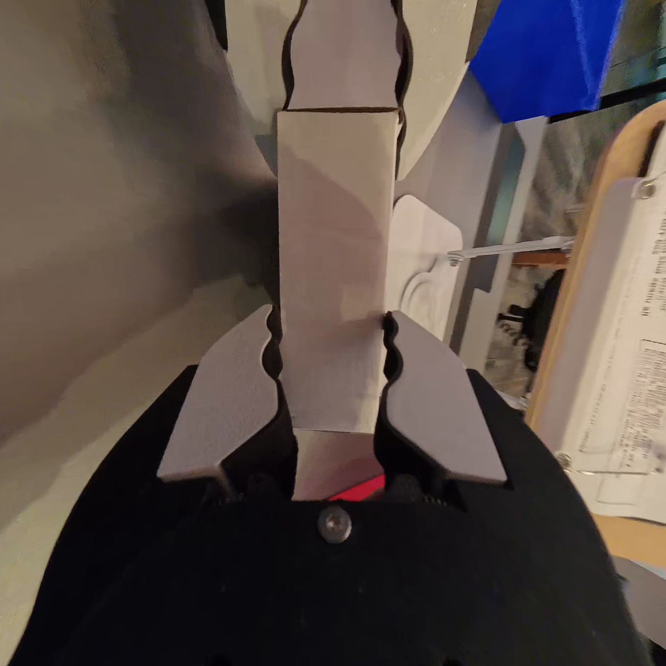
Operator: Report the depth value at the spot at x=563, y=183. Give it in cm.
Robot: 301.3 centimetres.
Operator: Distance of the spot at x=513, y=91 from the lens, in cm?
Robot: 33.9 centimetres.
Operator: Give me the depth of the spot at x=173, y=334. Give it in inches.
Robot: 6.9 inches.
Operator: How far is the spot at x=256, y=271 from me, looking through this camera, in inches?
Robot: 8.0 inches.
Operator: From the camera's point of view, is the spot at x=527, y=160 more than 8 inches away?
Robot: Yep.
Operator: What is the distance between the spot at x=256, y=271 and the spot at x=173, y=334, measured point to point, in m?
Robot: 0.070 metres.
